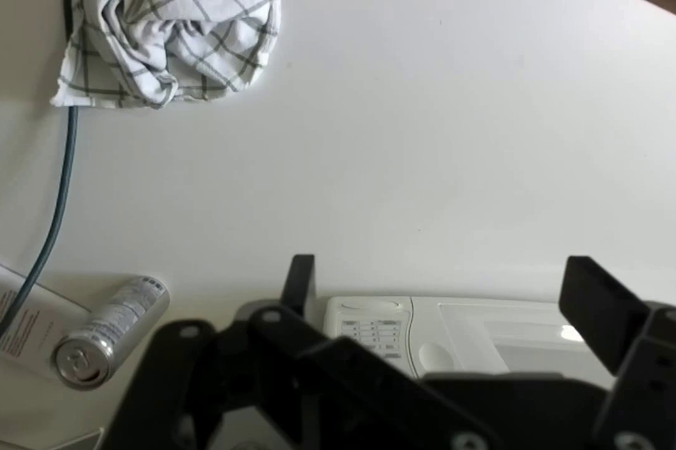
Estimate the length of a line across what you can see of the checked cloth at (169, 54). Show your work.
Real span: about 19.9 cm
Endpoints: (65, 54), (268, 54)
Apparent span = 268 - 65 = 203 px
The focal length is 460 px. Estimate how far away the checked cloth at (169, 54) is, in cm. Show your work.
Depth = focal length * real span / apparent span = 460 * 19.9 / 203 = 45.1 cm
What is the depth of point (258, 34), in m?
0.483
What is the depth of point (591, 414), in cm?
8.6
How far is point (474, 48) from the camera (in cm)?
49.5
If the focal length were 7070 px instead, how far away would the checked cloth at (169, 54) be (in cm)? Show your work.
Depth = focal length * real span / apparent span = 7070 * 19.9 / 203 = 693.1 cm
